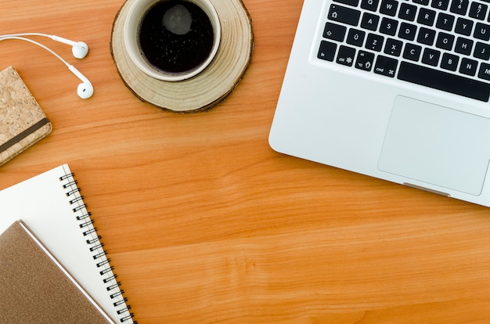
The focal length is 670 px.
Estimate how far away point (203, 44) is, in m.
0.624
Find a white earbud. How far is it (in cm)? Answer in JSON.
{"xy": [75, 48], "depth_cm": 66.4}
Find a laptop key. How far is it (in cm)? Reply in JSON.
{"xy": [344, 15], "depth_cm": 63.7}
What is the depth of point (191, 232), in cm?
68.1
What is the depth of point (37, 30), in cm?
67.6
